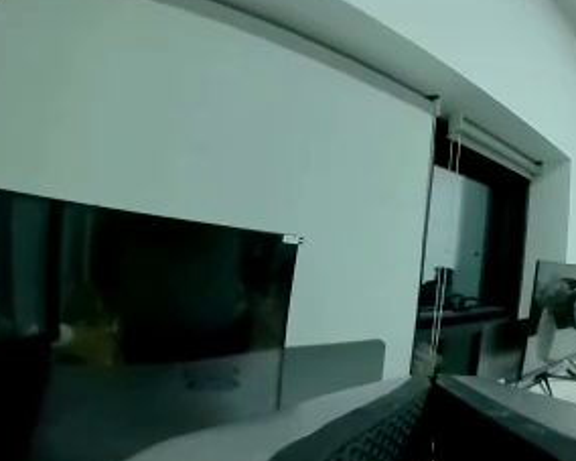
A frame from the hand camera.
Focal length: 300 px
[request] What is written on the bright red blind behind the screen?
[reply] The blind isn't red; it is pale, and no writing can be seen on it.
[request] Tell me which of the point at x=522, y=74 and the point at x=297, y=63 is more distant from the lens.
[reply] The point at x=522, y=74
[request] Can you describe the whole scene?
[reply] This is an indoor, office-like space seen at a tilt, with a dark screen on the left in front of a large pale blind. To the right is an uncovered part of the window with dark reflections, and part of another screen shows at the right edge. The whole picture has a greenish tint.
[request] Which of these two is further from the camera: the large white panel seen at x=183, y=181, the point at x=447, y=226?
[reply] The point at x=447, y=226
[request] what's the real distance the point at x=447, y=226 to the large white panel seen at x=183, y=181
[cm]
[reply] 103.1 cm
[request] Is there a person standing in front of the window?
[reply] No, nobody is standing in front of the window.
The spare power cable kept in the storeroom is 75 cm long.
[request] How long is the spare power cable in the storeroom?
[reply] 75 cm
